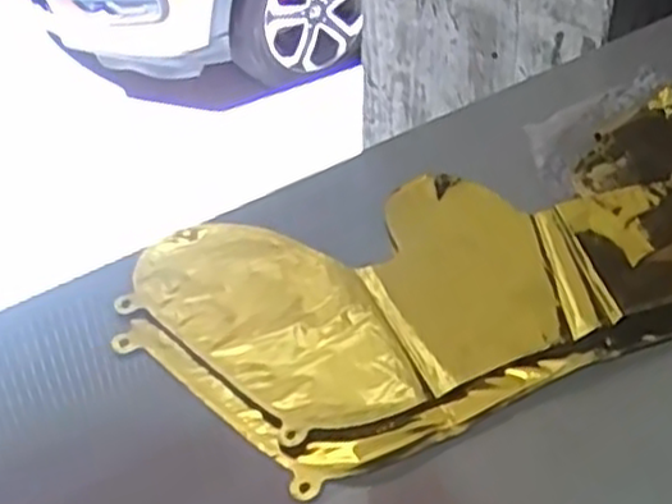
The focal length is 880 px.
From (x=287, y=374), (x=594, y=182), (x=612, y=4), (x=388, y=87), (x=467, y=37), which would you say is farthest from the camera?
(x=388, y=87)

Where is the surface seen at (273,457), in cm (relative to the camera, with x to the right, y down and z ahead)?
(-3.3, 10.9, 47.4)

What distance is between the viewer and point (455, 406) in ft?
1.634

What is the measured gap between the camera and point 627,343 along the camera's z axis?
535mm

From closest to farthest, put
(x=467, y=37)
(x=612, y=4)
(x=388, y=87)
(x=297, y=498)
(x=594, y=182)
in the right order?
(x=297, y=498) < (x=594, y=182) < (x=612, y=4) < (x=467, y=37) < (x=388, y=87)

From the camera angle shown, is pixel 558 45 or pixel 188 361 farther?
pixel 558 45

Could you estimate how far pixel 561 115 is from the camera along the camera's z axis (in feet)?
2.431

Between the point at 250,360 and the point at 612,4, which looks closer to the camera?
the point at 250,360

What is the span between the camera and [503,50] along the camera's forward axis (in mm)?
1287

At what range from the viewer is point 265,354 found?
53.2 cm

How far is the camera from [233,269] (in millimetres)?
594

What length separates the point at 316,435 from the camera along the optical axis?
479mm

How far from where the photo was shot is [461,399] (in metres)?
0.502

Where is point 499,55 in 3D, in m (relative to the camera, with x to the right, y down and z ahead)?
(0.245, -0.294, 1.297)

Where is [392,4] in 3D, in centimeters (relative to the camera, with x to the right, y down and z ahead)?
(9.6, -42.5, 149.1)

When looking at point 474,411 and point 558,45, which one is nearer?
point 474,411

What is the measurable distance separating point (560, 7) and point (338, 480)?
0.902m

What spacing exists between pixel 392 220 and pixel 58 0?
2.330 meters

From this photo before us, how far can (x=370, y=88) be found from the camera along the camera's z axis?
1551 millimetres

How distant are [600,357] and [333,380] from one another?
6.41 inches

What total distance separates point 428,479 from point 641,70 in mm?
492

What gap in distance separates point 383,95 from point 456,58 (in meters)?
0.177

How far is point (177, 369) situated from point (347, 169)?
0.250 m
